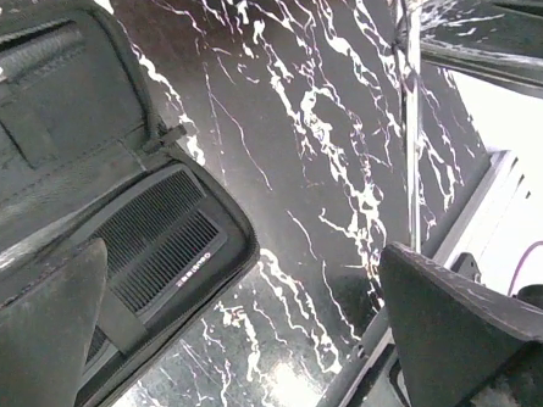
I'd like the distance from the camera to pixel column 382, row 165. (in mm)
493 mm
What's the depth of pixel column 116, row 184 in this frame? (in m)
0.292 m
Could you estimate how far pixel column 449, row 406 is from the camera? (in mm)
102 mm
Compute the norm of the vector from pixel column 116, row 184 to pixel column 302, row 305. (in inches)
7.6 in
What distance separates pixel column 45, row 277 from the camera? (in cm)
10.6 cm
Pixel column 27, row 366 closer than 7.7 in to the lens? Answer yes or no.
yes
